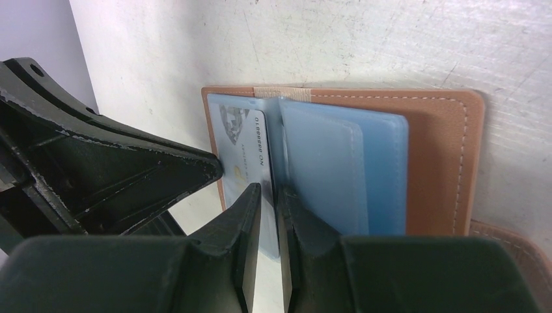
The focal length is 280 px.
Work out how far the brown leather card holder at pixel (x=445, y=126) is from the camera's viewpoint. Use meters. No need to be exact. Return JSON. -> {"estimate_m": 0.08}
